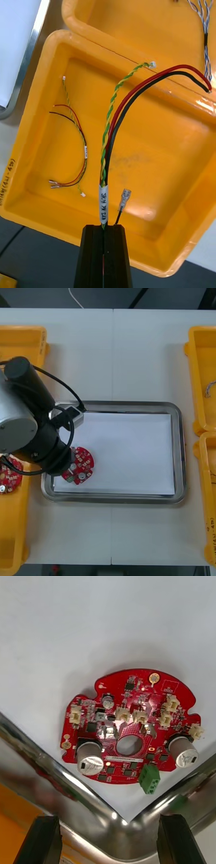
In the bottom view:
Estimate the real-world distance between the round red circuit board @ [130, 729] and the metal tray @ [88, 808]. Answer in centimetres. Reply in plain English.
roughly 7.0 cm
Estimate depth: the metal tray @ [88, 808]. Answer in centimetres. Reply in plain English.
Approximately 16.4 cm.
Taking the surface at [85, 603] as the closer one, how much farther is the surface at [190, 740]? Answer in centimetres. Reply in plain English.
3.2 cm behind.
